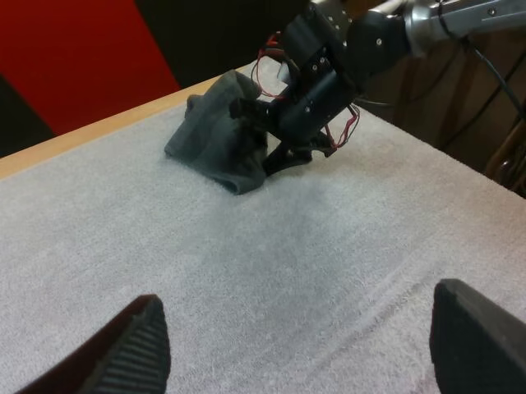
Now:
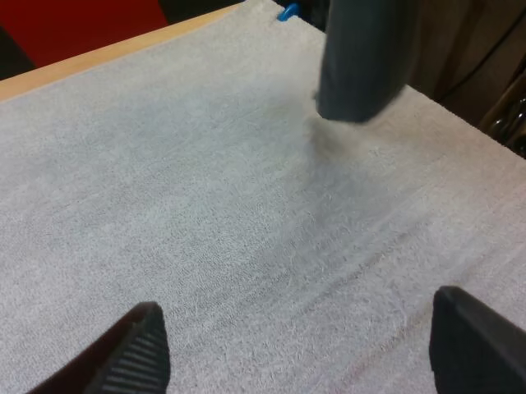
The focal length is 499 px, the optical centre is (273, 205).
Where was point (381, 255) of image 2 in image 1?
[395, 307]
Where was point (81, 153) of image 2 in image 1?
[98, 218]
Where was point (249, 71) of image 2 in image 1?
hidden
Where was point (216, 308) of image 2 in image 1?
[233, 367]
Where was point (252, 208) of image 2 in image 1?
[265, 264]
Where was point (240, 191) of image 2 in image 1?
[252, 247]
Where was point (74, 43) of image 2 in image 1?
[89, 108]
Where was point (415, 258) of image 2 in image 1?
[429, 308]
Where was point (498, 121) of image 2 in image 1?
[505, 163]
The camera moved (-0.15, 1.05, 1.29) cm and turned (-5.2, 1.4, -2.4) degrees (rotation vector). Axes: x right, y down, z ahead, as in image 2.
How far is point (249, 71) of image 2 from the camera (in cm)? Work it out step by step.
Same point in image 1: hidden, so can't triangulate
Depth: about 68.5 cm
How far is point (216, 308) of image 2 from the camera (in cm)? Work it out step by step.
Same point in image 1: (233, 367)
Lens distortion: small
With the camera's turn undone = (233, 367) rotated by (5.2, -1.4, 2.4) degrees = (216, 317)
Parallax in y = 317 - 308 = 9 px, too small to triangulate
Depth: about 44.8 cm
